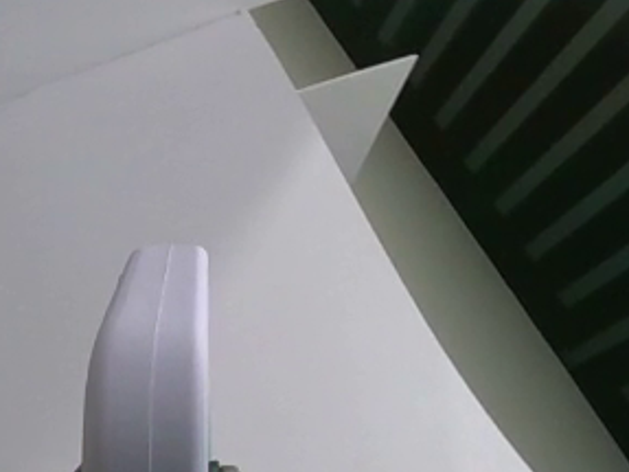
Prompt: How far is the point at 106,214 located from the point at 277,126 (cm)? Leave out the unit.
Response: 24.3

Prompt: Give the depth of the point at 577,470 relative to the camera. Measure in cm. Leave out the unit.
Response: 255.6

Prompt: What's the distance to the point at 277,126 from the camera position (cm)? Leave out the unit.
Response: 114.0

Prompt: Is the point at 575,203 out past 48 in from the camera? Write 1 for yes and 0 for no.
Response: 1

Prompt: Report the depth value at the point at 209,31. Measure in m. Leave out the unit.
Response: 1.168

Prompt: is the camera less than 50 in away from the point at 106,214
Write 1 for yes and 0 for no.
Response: 1

